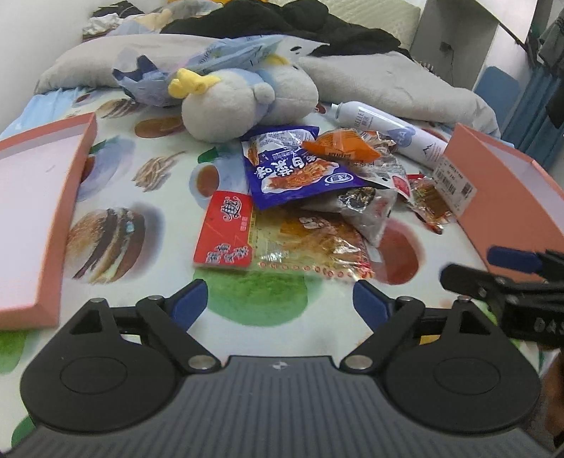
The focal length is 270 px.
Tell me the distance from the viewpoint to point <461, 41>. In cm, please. The depth is 136.3 cm.
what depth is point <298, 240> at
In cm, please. Maybe 24.3 cm.
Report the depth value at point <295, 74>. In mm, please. It's about 340 mm away.
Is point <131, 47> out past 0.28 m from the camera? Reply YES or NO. YES.
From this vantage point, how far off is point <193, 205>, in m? Point <193, 205> sits about 0.256 m away.
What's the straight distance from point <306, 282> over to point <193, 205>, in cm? Roughly 13.4 cm.
